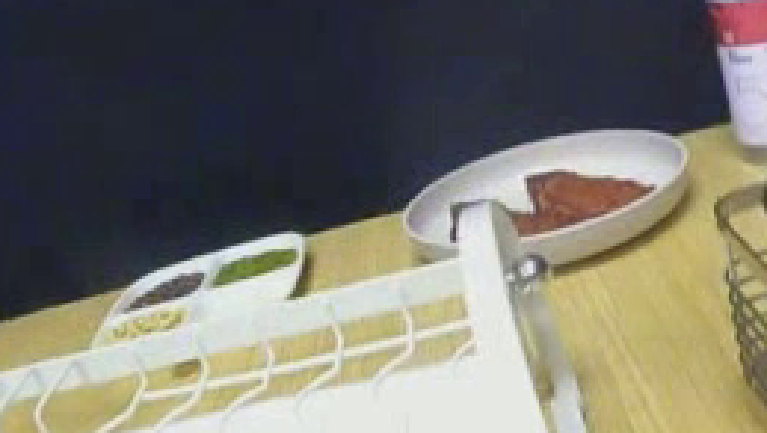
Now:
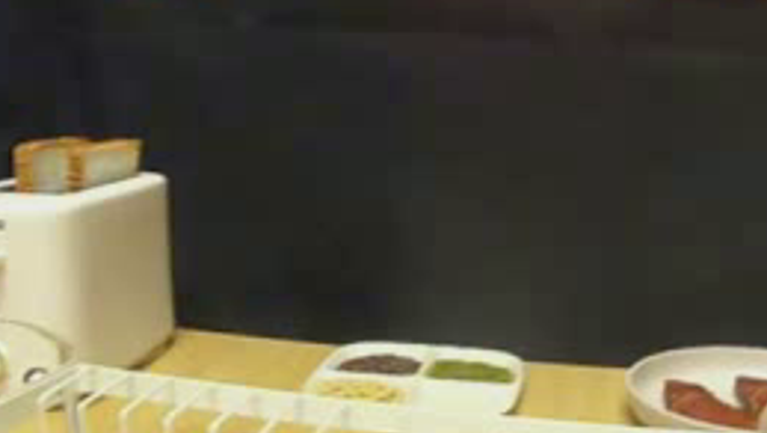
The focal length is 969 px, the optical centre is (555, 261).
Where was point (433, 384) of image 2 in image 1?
[218, 292]
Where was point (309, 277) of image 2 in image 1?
[106, 219]
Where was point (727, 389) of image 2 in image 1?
[518, 194]
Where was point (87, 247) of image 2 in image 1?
out of view
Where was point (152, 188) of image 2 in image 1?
out of view
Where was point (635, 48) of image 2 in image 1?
out of view
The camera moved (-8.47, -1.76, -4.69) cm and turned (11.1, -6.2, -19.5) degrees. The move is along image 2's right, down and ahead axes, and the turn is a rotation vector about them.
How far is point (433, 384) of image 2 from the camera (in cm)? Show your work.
Match in image 1: (218, 292)
Lens distortion: too large to triangulate
Depth ~ 69.7 cm
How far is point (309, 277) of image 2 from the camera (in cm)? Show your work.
Match in image 1: (106, 219)
Lens distortion: too large to triangulate
Depth ~ 89.8 cm
